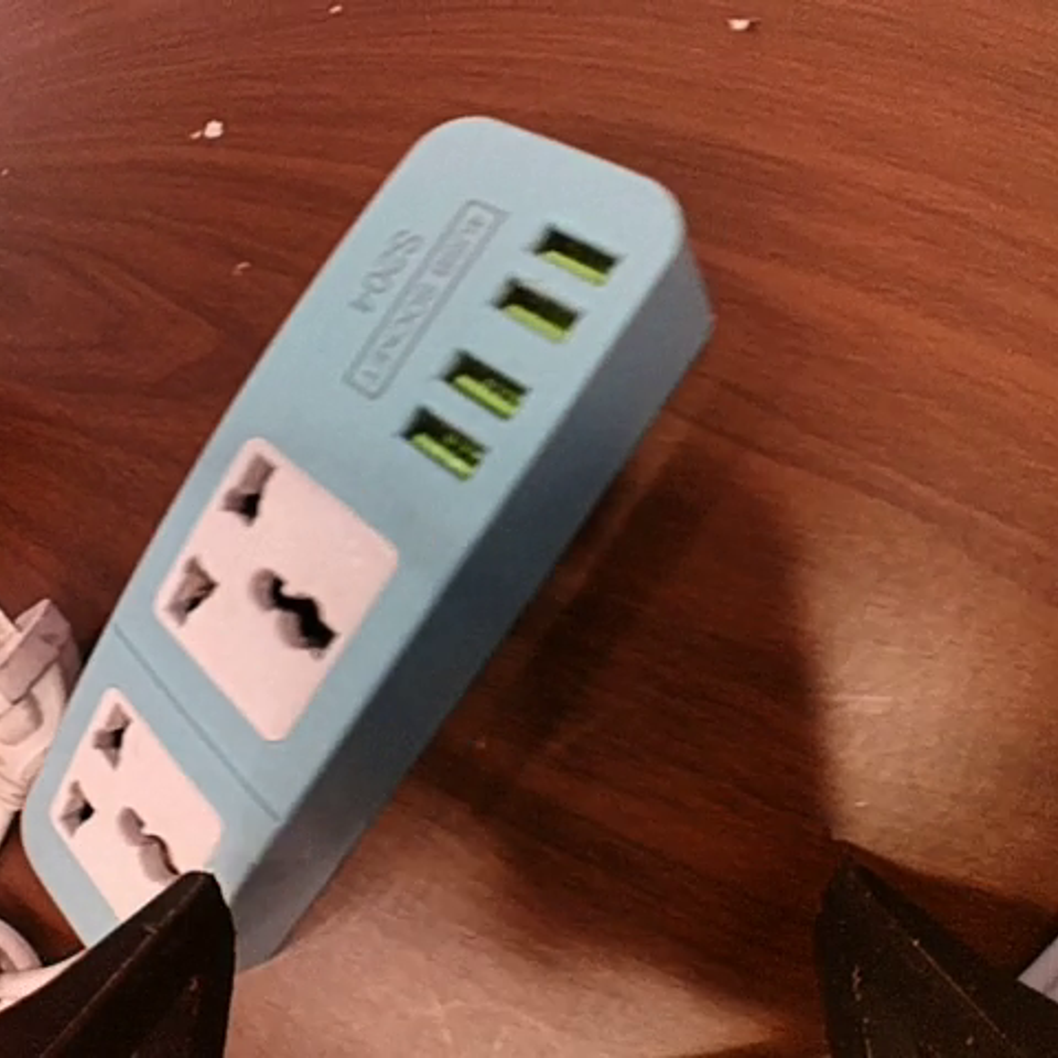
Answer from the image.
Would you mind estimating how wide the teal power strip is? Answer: 56 millimetres
